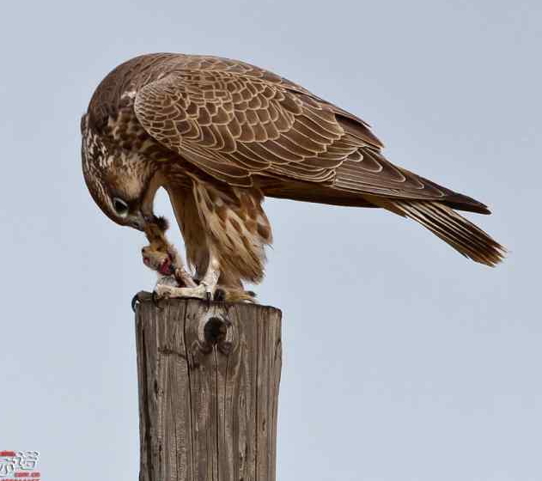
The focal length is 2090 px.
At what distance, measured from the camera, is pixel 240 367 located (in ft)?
29.3

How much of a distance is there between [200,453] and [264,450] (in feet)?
1.25

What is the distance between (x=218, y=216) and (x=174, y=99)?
76cm

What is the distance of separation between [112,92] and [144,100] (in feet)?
1.38

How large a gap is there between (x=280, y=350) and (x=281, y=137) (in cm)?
396

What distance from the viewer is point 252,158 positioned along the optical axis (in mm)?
12741

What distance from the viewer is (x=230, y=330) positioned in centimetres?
903

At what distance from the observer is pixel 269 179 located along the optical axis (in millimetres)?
12921

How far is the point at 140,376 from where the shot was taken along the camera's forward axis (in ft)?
29.6

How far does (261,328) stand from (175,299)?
445 millimetres

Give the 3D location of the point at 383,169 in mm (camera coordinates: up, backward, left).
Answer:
(450, -13270, -714)

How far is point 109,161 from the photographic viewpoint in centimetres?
1259

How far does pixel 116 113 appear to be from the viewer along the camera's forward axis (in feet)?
41.7

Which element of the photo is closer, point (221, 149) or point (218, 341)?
point (218, 341)

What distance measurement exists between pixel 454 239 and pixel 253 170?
1.38 metres

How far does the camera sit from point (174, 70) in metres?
13.3

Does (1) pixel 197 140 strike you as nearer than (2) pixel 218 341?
No

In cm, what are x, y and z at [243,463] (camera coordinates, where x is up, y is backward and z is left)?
(-92, -868, 11)

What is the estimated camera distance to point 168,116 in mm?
12467

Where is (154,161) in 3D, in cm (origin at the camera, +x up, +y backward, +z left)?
(48, -1285, 72)
